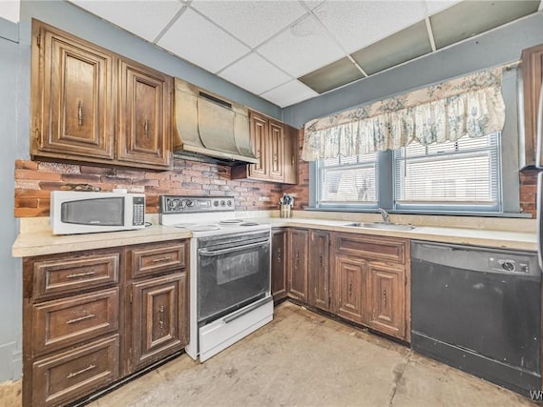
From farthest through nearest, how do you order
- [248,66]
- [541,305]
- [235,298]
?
[248,66]
[235,298]
[541,305]

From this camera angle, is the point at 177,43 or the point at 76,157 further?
the point at 177,43

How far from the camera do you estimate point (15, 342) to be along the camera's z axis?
1.73 m

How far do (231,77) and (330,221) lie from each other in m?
2.14

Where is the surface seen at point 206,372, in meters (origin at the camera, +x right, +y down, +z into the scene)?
(-0.47, 1.24, 1.74)

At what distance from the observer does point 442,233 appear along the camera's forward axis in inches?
71.0

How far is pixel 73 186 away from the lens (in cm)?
183

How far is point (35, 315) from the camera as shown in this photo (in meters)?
1.32

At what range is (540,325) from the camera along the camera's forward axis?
135 centimetres

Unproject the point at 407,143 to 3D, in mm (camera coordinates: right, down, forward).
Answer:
(1459, -639, 2427)

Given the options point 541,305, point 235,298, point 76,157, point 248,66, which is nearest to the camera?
point 541,305

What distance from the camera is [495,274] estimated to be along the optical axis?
4.93ft

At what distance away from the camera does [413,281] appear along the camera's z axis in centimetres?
186

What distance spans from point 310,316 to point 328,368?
0.78 metres

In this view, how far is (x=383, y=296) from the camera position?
2043 millimetres

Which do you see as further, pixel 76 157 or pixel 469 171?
pixel 469 171

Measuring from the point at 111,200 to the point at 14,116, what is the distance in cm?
86

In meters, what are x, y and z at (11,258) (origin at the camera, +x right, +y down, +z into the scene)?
(-1.79, 0.38, 1.71)

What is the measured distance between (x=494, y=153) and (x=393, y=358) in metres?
2.00

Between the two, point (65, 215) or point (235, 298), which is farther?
point (235, 298)

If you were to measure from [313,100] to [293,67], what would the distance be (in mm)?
860

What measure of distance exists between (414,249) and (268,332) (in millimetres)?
1522

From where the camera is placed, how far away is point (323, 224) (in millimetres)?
2532
